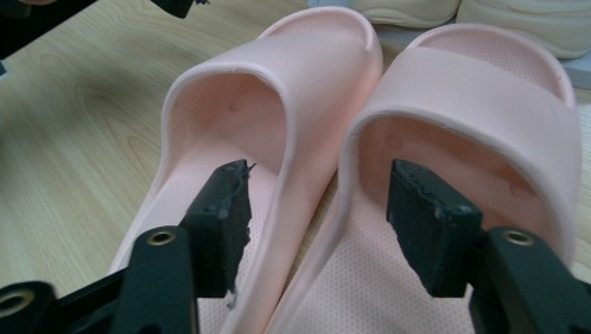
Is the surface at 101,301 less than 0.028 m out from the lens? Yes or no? no
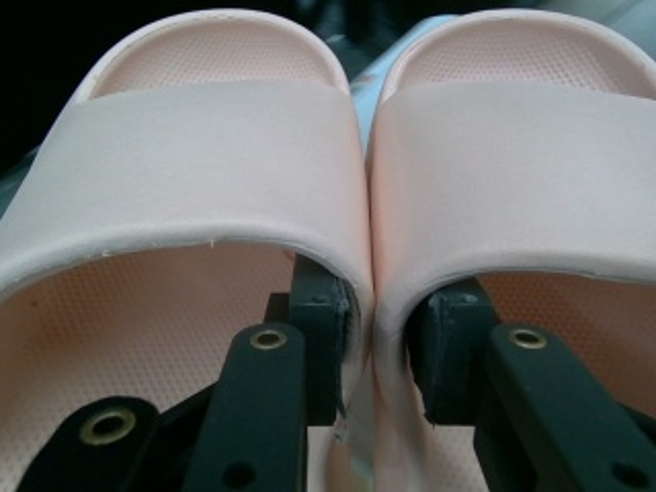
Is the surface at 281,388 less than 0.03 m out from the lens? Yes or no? no
